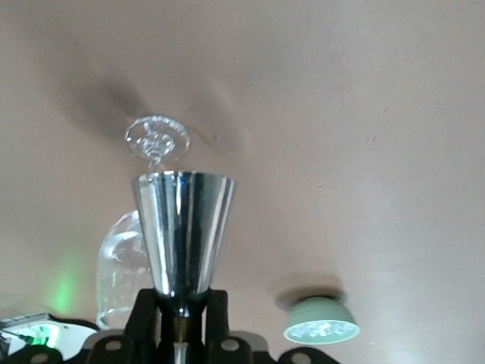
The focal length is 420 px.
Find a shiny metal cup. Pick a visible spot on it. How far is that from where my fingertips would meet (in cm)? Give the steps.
Where the fingertips would meet: at (181, 330), depth: about 16.4 cm
Shiny metal cup: at (181, 205), depth: about 13.6 cm
Forward = object depth - fingertip depth = 13.6 - 16.4 = -2.8 cm
Right of the fingertips: about 0.2 cm
Down from the fingertips: about -5.2 cm
Distance = sqrt(forward^2 + right^2 + down^2) = sqrt((-2.8)^2 + 0.2^2 + (-5.2)^2) = 5.9 cm
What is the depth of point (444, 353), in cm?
106.1
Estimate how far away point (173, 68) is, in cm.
37.2
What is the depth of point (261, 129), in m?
0.431
